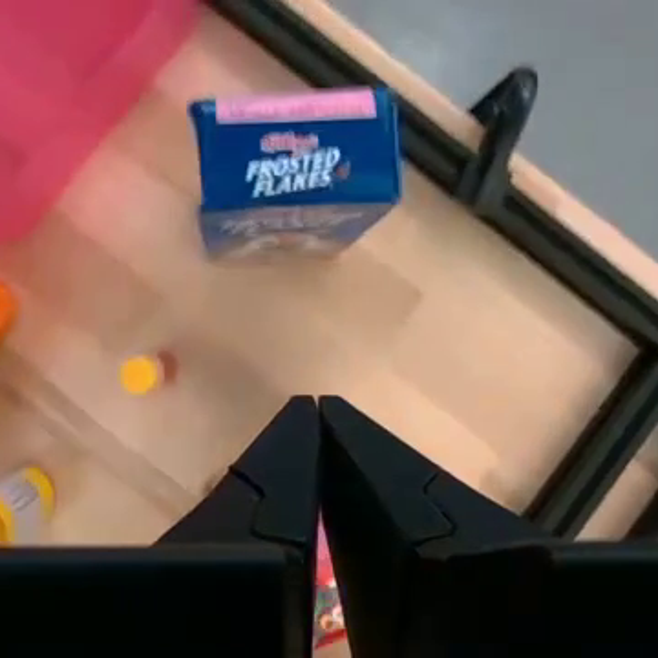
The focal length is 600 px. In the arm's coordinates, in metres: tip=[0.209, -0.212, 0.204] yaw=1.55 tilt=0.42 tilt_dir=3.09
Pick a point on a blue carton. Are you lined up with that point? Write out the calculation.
Blue carton: at (297, 163)
Where the gripper would land: (288, 385)
Error right in the image: about -0.003 m
Error up in the image: about 0.078 m
Image right, in the arm's axes = (cos(yaw), sin(yaw)) = (cos(1.55), sin(1.55)) = (0.021, 1.000)
Image up, in the arm's axes = (-sin(yaw), cos(yaw)) = (-1.000, 0.021)
Move = error right * image right + error up * image up = -0.003 * (0.021, 1.000) + 0.078 * (-1.000, 0.021) = (-0.078, -0.001) m
Target = tip + move = (0.209, -0.212) + (-0.078, -0.001) = (0.131, -0.213) m
Distance to move = sqrt((-0.078)^2 + (-0.001)^2) = 0.078 m
Lined up (within 0.02 m)? 0.078 >= 0.02, so no
